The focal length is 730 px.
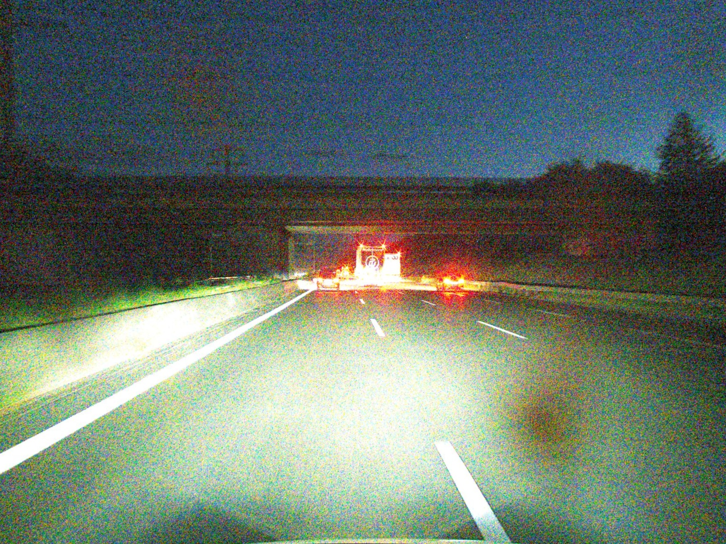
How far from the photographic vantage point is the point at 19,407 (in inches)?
323

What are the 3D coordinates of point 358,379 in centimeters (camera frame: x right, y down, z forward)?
(-7, 150, 1073)

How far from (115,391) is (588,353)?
9.11 meters

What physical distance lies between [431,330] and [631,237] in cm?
3848

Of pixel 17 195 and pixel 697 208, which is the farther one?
pixel 17 195

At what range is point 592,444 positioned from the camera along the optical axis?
6.80 meters

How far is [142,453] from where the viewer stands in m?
6.37

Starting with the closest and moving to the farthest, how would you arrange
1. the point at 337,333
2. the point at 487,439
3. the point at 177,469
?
the point at 177,469 → the point at 487,439 → the point at 337,333

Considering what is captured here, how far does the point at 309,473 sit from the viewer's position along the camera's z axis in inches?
228

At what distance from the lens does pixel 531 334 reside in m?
19.1

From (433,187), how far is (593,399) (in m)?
39.8

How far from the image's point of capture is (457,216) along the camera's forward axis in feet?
167

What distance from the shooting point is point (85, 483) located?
5403 mm

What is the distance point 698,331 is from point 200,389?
589 inches

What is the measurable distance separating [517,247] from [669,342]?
63.3m

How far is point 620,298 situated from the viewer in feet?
119

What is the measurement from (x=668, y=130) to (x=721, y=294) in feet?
163

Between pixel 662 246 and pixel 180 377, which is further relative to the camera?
pixel 662 246

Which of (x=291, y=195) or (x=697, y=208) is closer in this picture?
(x=697, y=208)

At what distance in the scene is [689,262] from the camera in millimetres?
39779

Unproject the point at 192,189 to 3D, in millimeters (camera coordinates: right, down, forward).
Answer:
(-11189, -5182, 47939)

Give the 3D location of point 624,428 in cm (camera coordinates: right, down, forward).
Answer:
(268, 153, 756)

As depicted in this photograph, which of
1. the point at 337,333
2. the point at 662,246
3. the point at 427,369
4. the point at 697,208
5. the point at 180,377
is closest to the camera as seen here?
the point at 180,377
